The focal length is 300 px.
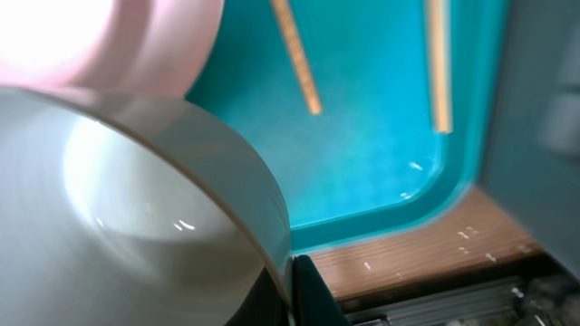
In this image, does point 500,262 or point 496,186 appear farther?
point 500,262

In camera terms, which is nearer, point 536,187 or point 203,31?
point 203,31

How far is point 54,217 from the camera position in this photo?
11.8 centimetres

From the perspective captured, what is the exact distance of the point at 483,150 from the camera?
18.8cm

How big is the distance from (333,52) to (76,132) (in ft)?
0.402

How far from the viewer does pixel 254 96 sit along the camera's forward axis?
0.167 m

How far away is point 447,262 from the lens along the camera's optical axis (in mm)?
272

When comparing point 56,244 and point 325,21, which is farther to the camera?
point 325,21

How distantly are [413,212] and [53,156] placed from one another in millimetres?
216

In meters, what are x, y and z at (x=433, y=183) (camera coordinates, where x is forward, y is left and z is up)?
(0.213, -0.103, -0.014)

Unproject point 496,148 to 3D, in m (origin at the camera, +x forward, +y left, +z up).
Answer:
(0.177, -0.124, 0.010)

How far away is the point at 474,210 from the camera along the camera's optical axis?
236 millimetres

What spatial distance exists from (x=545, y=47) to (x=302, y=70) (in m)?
0.113

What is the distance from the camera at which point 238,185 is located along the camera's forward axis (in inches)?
3.15

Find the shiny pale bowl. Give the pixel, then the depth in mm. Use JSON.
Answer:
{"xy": [119, 208], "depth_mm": 126}

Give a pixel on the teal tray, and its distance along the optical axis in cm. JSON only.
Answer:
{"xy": [381, 163], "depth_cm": 20.1}

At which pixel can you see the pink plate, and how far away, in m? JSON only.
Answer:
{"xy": [137, 45], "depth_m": 0.136}

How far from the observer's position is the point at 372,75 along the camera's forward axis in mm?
166

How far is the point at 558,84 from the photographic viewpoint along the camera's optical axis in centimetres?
13.2

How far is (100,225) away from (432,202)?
0.206m
